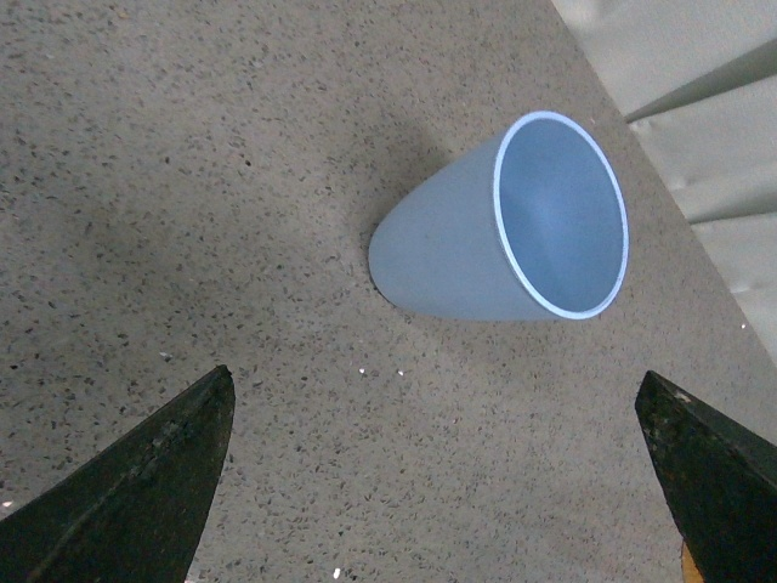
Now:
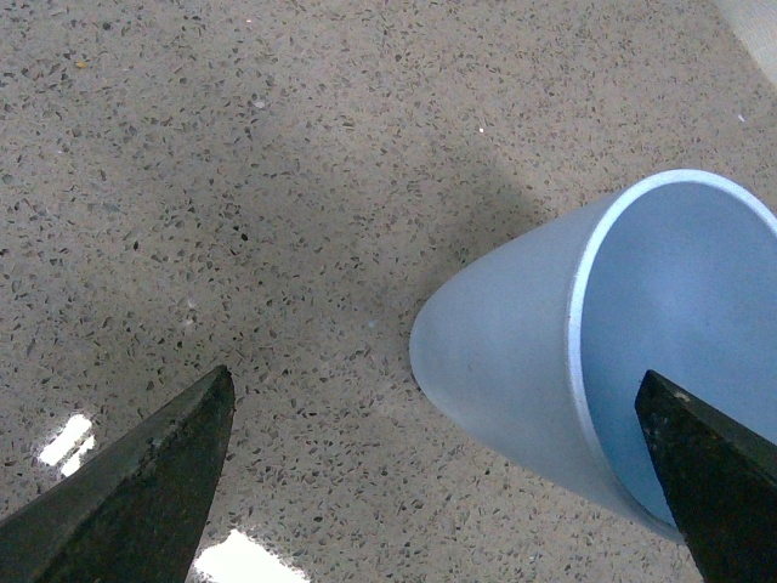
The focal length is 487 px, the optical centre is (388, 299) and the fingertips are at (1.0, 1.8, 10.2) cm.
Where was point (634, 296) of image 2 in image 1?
[524, 207]
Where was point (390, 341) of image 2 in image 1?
[354, 252]
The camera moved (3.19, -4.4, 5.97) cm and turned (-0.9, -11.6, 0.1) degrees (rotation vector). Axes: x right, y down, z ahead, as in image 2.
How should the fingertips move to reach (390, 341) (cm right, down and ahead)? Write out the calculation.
Same point in image 1: (354, 252)
Lens distortion: small
With the camera's turn undone = (354, 252) rotated by (0.9, 11.6, -0.1) degrees = (453, 244)
Disparity in y = 244 - 341 = -97 px
Pixels from centre = 244 - 299 = -55 px
Depth = (focal length * move down - pixels from centre * move ahead) / disparity = (487 * (-4.4) - (-55) * 5.97) / (-97) = (-2142.8 - (-328.35)) / (-97) = -1814.45 / (-97) = 18.7 cm
Right of the camera = (x - centre x) * depth / focal length = (390 - 388) * 18.7 / 487 = 0.1 cm
Down from the camera = (y - centre y) * depth / focal length = (341 - 299) * 18.7 / 487 = 1.6 cm
From the fingertips = (right, down, depth) - fingertips = (0.1, 1.6, 18.7) - (1.0, 1.8, 10.2) = (-0.9, -0.2, 8.5) cm
Between the fingers? no
